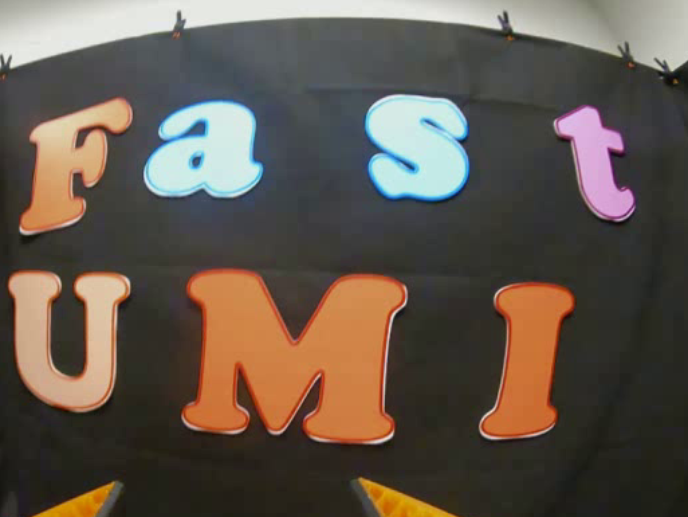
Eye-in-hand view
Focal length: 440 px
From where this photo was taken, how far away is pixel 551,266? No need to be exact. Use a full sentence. The camera is separated from pixel 551,266 by 27 in.
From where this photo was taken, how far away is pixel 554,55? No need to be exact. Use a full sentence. The camera is separated from pixel 554,55 by 30 in.
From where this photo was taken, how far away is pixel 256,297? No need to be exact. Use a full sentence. The camera is separated from pixel 256,297 by 27 in.
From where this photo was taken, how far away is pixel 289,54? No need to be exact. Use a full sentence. The camera is separated from pixel 289,54 by 30 in.
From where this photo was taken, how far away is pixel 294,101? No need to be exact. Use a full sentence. The camera is separated from pixel 294,101 by 29 in.
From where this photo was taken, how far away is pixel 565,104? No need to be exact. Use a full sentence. The camera is separated from pixel 565,104 by 30 in.
